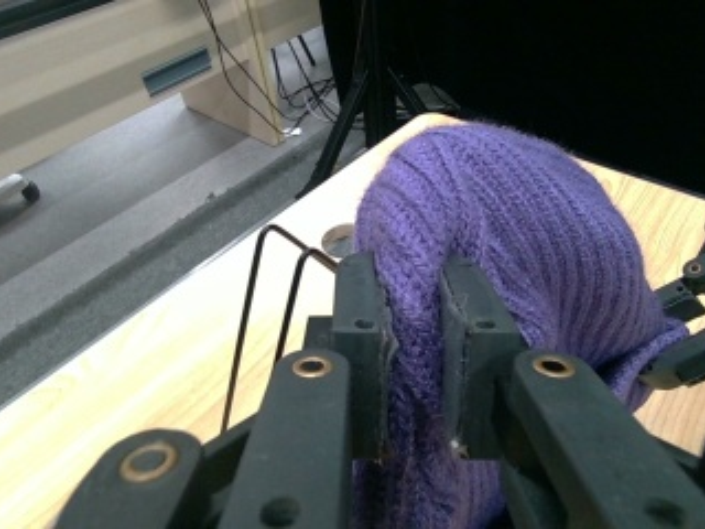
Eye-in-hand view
### What's the depth to point (413, 294) in millimetres?
94 millimeters

### Based on this photo, what's the distance between point (14, 426) and point (102, 42) in millimetres?
1099 millimeters

### Estimate, in the real 3D scene, the distance from point (239, 40) to point (413, 294). [millimetres]
1553 millimeters

